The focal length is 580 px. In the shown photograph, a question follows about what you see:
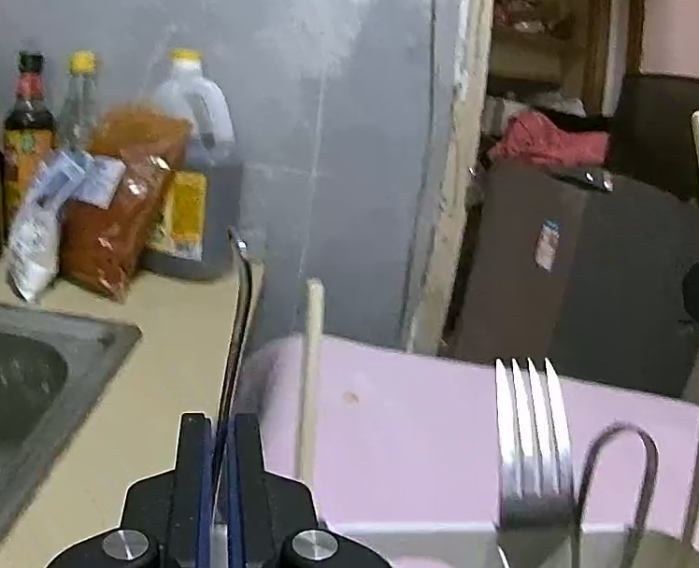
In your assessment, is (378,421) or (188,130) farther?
(188,130)

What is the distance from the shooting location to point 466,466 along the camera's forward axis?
386 mm

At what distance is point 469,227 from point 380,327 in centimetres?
98.2

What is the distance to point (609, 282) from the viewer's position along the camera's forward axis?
1155mm

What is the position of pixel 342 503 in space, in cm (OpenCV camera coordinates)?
(0.0, 13.2, 33.3)

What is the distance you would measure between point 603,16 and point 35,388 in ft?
6.760

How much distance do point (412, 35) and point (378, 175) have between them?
17.8 cm

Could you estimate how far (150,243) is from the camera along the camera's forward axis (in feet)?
1.993

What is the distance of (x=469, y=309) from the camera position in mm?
1629

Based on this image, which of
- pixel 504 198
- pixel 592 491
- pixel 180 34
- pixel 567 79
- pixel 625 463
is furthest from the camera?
pixel 567 79

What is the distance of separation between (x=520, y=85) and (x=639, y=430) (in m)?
1.716

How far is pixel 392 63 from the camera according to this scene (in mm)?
653

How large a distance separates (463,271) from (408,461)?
135.1 cm

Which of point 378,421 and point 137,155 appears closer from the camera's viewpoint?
point 378,421

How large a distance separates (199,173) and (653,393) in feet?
4.016

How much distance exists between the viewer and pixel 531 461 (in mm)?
168

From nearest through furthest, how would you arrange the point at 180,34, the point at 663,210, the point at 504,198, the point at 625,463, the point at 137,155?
the point at 625,463 → the point at 137,155 → the point at 180,34 → the point at 663,210 → the point at 504,198

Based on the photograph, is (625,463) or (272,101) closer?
(625,463)

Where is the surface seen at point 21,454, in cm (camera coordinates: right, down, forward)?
(-19.7, 10.8, 30.1)

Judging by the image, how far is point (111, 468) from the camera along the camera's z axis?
0.316 m

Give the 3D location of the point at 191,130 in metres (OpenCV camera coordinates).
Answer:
(-0.162, -0.163, 0.574)

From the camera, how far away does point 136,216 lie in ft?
1.813

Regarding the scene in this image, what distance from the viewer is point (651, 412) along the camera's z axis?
499 mm
